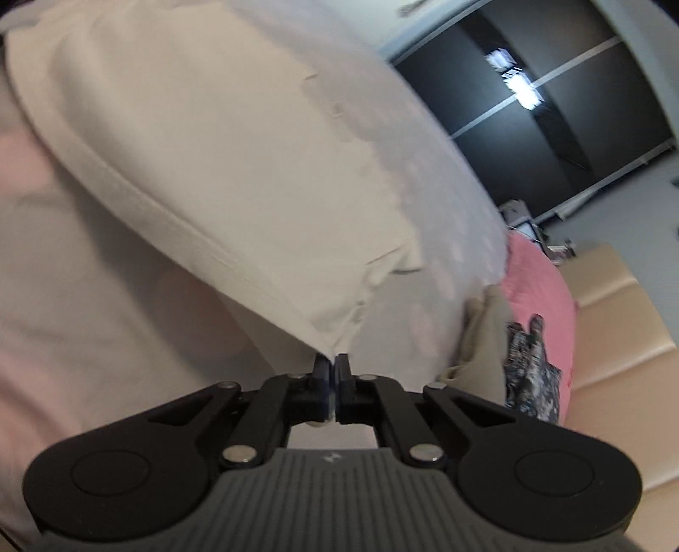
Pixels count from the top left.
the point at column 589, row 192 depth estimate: 186.1 centimeters
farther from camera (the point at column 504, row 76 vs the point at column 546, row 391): the point at column 504, row 76
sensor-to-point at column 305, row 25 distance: 63.3 centimeters
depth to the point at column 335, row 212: 35.6 centimeters
